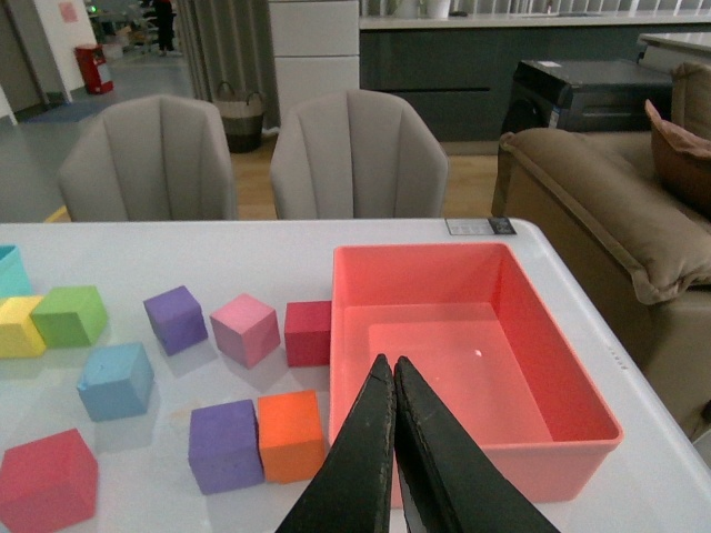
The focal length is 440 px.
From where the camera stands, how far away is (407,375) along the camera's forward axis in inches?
3.57

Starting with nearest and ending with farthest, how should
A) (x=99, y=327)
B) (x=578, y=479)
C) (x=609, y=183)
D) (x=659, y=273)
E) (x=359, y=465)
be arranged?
(x=359, y=465) < (x=578, y=479) < (x=99, y=327) < (x=659, y=273) < (x=609, y=183)

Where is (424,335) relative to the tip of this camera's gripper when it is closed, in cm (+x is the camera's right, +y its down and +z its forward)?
(8.9, 6.8, 52.1)

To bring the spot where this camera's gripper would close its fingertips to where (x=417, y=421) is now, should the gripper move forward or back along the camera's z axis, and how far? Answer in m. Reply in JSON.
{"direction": "back", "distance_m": 0.023}

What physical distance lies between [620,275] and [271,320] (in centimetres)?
88.6

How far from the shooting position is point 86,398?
1.579 ft

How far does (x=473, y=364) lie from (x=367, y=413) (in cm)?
52.5

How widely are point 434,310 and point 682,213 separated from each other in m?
0.797

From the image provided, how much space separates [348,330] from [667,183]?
1152mm

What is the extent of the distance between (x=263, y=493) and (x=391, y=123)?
866mm

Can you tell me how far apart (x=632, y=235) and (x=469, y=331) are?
2.141ft

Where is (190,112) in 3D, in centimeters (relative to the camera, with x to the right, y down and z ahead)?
(-40.8, -39.3, 108.5)

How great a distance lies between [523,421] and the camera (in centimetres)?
49.6

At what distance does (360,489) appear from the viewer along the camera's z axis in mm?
63

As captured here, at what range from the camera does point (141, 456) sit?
47.0 cm

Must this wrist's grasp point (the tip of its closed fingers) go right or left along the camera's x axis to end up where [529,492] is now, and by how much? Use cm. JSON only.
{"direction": "right", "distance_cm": 15.4}

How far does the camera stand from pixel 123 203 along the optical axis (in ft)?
3.964

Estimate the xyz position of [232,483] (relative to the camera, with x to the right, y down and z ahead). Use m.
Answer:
(-0.120, 0.206, 0.428)

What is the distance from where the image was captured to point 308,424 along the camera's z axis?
427mm

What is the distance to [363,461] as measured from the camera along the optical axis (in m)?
0.068

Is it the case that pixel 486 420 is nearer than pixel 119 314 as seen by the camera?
Yes

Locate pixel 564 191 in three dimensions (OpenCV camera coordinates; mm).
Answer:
(630, -242, 1327)

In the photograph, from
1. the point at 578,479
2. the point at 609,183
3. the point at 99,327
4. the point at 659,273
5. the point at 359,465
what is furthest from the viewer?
the point at 609,183

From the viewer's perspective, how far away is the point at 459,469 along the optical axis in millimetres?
67

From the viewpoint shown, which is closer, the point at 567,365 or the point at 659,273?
the point at 567,365

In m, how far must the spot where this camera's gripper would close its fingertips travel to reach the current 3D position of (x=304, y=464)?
0.373
